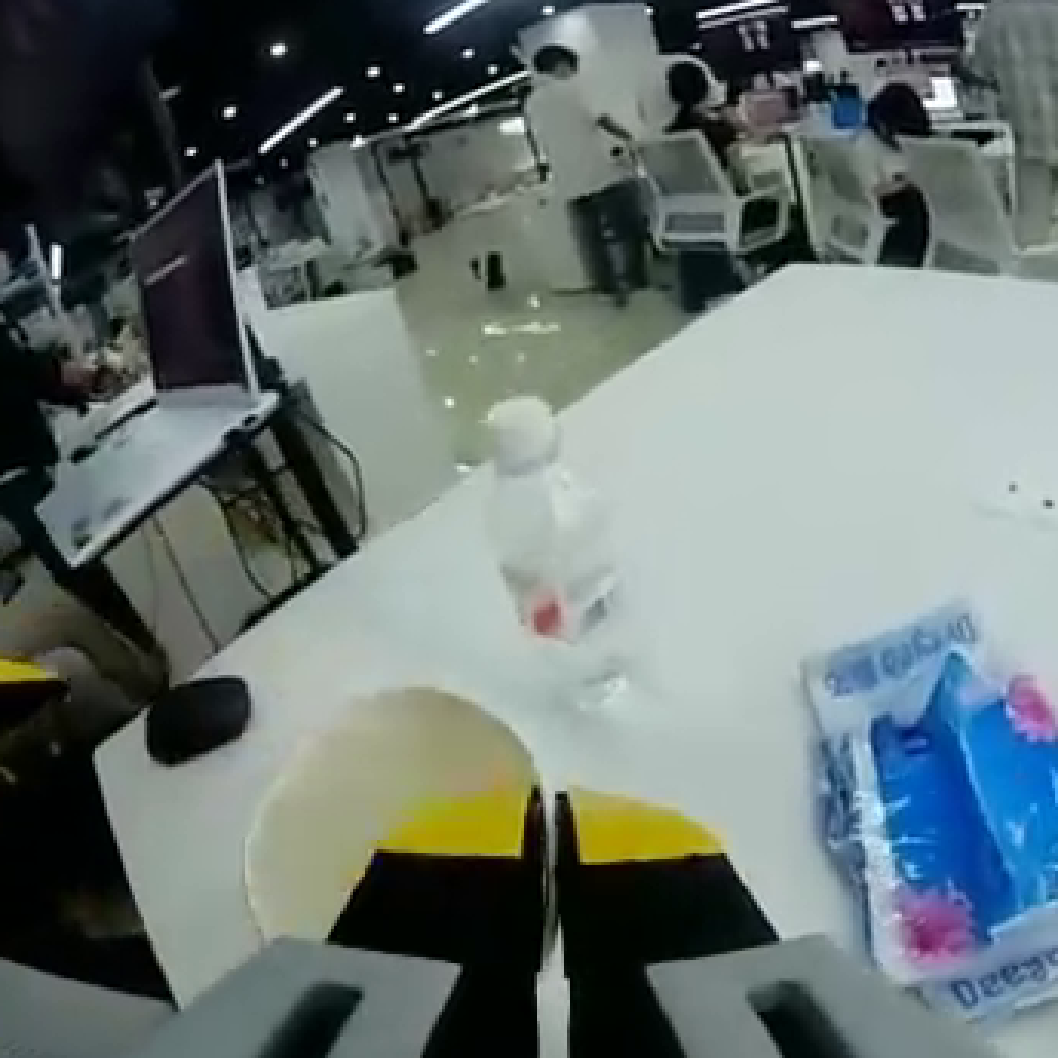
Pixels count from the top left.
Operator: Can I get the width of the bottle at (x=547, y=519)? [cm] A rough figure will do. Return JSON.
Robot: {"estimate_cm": 5}
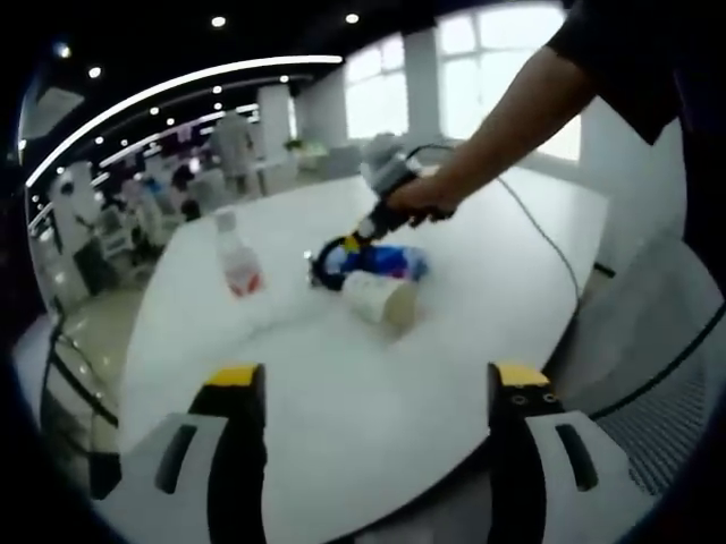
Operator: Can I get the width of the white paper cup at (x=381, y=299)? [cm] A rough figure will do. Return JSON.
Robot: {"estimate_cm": 6}
